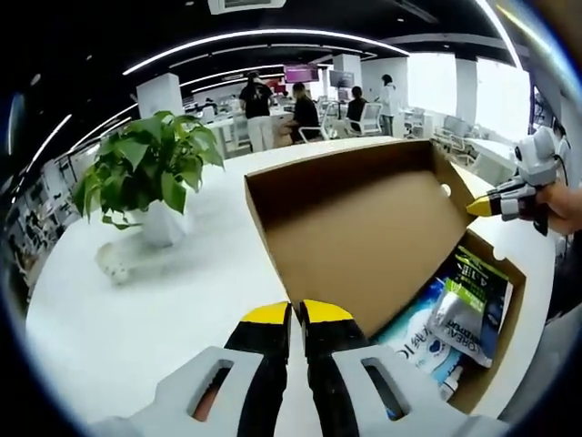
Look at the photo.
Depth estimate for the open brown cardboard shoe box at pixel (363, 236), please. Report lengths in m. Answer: 0.182 m, roughly.
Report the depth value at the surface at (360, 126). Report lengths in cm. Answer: I'd say 269.1 cm.
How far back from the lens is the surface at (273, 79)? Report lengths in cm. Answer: 501.2 cm from the camera.
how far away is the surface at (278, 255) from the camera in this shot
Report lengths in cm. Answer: The depth is 16.4 cm.
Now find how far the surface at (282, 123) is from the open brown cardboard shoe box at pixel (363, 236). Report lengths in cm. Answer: Approximately 286.9 cm.
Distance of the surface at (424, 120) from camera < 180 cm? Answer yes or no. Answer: no
